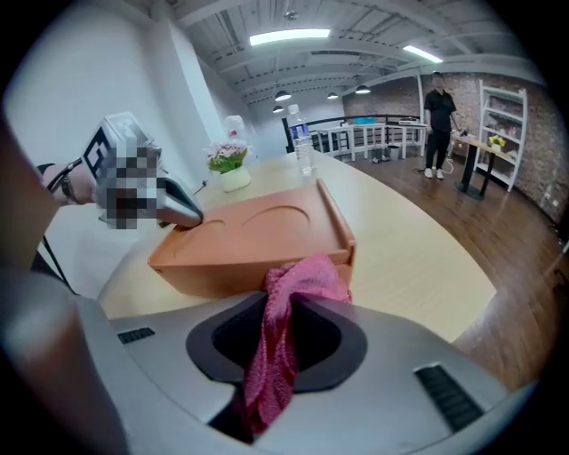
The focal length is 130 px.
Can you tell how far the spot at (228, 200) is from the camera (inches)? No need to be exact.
17
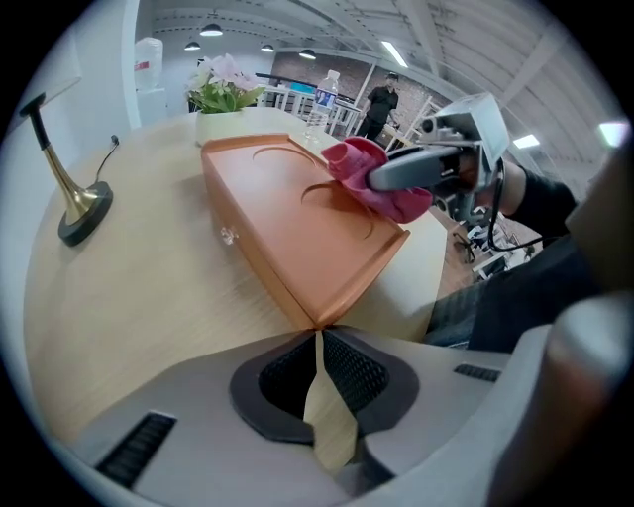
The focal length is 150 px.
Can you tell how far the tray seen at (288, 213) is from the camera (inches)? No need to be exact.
5
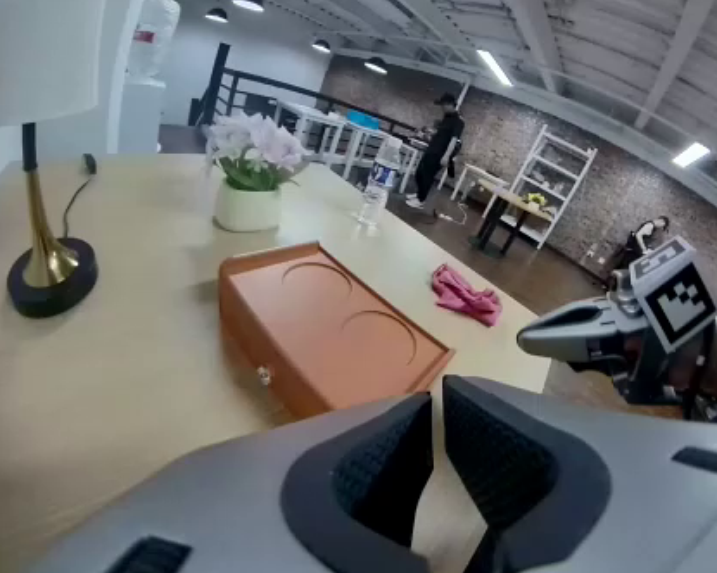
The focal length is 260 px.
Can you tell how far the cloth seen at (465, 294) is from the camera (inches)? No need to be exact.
19
